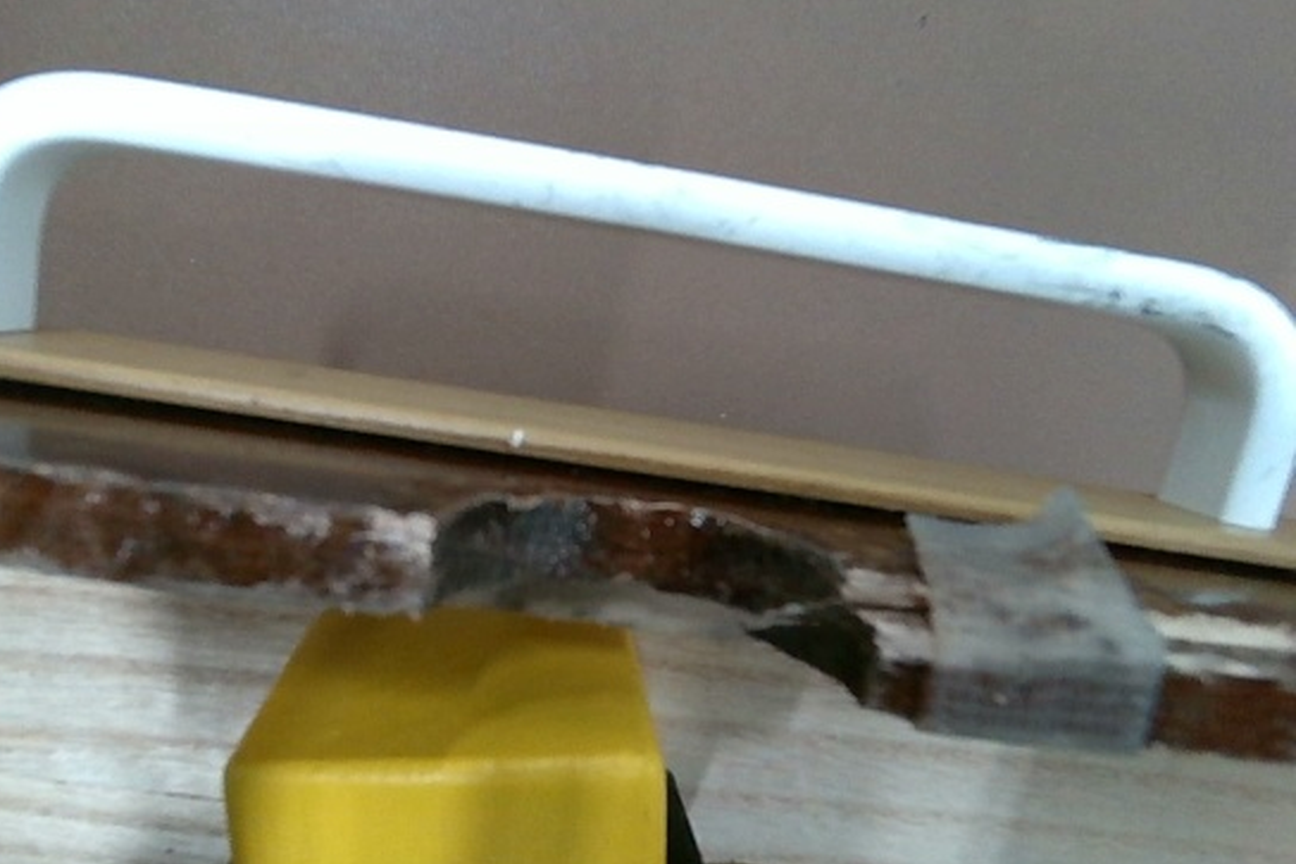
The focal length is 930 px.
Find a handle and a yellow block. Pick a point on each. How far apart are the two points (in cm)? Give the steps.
Handle: at (1, 163), depth: about 9.8 cm
Yellow block: at (446, 777), depth: about 10.2 cm
Offset in the image plane: about 8.2 cm
Depth offset = 10.2 - 9.8 = 0.4 cm
Distance = sqrt(offset in the image plane^2 + depth offset^2) = sqrt(8.2^2 + 0.4^2) = 8.2 cm
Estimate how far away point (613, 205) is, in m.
0.10
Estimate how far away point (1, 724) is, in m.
0.15
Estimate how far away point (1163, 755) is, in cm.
16.1
